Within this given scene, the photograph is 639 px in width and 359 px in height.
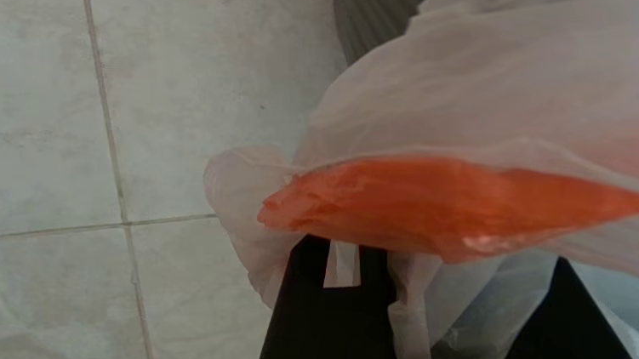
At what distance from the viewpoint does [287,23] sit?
320 mm

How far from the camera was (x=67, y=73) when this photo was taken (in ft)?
1.028

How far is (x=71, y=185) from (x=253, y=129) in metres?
0.114

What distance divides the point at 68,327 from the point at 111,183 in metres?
0.114

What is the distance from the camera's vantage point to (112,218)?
0.357 meters

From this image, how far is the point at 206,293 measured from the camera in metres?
0.392

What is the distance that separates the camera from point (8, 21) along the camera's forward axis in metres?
0.297

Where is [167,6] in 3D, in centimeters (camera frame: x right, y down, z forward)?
(-8.4, -9.6, 30.6)

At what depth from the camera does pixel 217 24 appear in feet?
1.030

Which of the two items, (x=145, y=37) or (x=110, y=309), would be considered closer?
(x=145, y=37)

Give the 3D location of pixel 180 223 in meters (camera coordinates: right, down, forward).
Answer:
(-0.089, 0.028, 0.365)

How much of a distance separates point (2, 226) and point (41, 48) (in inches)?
4.57

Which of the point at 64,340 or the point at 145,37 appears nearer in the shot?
the point at 145,37

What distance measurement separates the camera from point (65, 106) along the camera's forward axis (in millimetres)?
321

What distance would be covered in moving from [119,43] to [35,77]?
50 mm

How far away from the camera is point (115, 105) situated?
326mm

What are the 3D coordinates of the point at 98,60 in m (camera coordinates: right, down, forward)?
(-0.123, -0.067, 0.313)

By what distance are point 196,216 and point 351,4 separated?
0.552ft

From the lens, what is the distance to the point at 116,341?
399 millimetres
